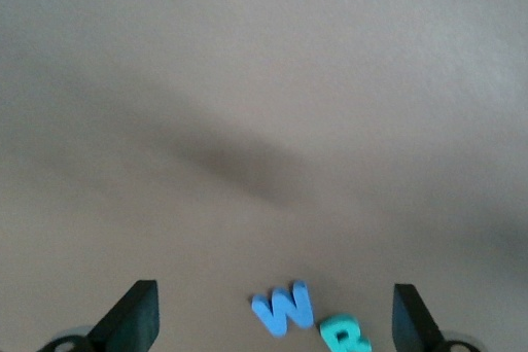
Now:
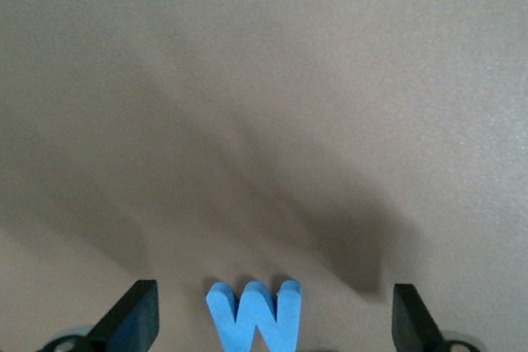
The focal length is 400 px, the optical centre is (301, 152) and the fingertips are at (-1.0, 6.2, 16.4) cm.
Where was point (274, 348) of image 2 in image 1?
[300, 323]
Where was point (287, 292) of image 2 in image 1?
[298, 288]
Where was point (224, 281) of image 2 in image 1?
[259, 294]
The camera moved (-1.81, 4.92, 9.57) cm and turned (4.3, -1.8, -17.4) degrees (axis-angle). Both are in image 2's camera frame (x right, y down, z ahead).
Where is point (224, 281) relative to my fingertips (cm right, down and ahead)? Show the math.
In image 1: (259, 294)
Lens distortion: small
With the camera's turn undone = (259, 294) rotated by (-4.3, 1.8, 17.4) degrees = (224, 310)
Shift in y = 310 - 281 = 29 px
Pixels from centre = 310 - 152 = 158 px
Depth = (focal length * move down - pixels from centre * move ahead) / shift = (400 * 4.92 - 158 * 9.57) / 29 = (1968 - 1512.06) / 29 = 455.94 / 29 = 15.7 cm
Right of the camera = (x - centre x) * depth / focal length = (224 - 301) * 15.7 / 400 = -3.0 cm
Down from the camera = (y - centre y) * depth / focal length = (281 - 152) * 15.7 / 400 = 5.1 cm
From the fingertips = (right, down, depth) - fingertips = (-3.0, 5.1, 15.7) - (-1.0, 6.2, 16.4) = (-2.0, -1.1, -0.7) cm
Would closing now pinch that exact spot? maybe
